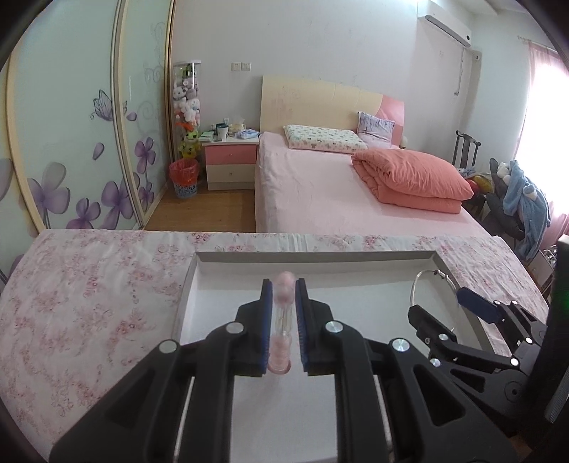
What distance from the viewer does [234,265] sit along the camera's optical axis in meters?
0.23

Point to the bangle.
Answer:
(434, 272)

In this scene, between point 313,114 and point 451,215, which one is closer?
point 451,215

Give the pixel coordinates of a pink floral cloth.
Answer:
(89,285)

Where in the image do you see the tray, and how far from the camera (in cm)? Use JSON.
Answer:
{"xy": [313, 255], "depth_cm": 24.1}

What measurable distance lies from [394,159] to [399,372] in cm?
121.5

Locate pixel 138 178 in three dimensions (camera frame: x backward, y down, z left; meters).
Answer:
(-1.267, -0.380, 1.025)

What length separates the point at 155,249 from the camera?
0.26m

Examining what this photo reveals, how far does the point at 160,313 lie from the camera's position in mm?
191

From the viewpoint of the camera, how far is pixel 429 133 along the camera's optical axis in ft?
6.63

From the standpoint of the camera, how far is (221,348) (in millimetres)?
62

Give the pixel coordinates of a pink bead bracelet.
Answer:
(281, 356)

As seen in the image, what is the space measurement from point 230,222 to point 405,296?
1382mm

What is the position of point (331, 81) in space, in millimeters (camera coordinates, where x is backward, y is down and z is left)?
(-1647, -1398, -445)

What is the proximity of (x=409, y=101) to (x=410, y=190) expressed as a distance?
5.357 ft

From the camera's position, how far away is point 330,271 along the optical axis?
25.0 centimetres

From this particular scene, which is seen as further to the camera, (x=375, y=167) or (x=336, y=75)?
(x=336, y=75)

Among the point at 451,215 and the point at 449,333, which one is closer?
the point at 449,333

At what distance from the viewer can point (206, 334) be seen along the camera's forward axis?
0.18 meters

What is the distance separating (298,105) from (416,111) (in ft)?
4.58

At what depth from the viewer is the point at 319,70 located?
5.169 feet
